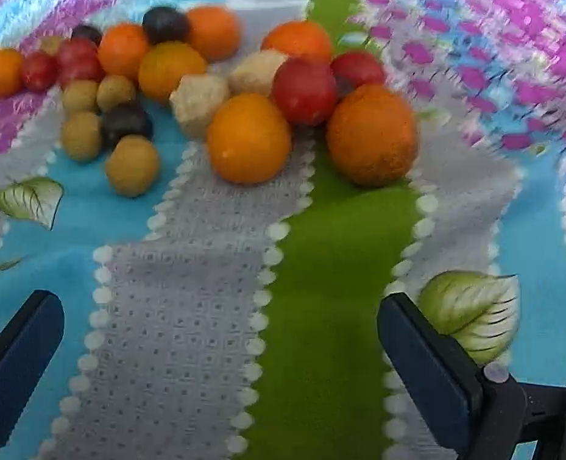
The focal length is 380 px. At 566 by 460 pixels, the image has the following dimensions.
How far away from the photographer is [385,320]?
105 millimetres

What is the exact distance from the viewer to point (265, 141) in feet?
0.473

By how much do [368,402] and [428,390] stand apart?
3.3cm

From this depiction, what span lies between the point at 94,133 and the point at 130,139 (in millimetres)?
25

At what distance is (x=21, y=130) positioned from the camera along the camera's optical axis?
181 millimetres

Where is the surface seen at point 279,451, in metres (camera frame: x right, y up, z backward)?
(0.001, -0.066, -0.098)

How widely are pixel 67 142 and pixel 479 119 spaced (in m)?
0.213

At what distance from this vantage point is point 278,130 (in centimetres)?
14.5

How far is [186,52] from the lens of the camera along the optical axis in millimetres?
175

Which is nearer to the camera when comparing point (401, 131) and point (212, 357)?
point (212, 357)

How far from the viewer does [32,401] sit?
0.101 meters

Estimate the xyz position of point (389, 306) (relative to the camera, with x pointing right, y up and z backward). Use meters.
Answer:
(0.031, -0.022, -0.104)

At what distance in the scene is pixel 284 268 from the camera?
12.5 centimetres

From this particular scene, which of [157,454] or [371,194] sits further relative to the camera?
[371,194]

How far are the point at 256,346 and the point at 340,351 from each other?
28 mm

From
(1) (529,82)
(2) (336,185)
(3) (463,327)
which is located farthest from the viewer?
(1) (529,82)

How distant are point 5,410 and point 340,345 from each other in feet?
0.323

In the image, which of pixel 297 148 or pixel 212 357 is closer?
pixel 212 357

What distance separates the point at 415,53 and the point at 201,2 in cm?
16.7

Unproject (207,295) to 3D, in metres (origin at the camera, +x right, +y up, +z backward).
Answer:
(-0.025, -0.022, -0.124)

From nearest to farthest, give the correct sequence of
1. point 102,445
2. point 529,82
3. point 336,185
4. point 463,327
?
point 102,445 < point 463,327 < point 336,185 < point 529,82

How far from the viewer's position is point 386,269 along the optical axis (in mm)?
129

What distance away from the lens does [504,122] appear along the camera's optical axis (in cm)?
17.2
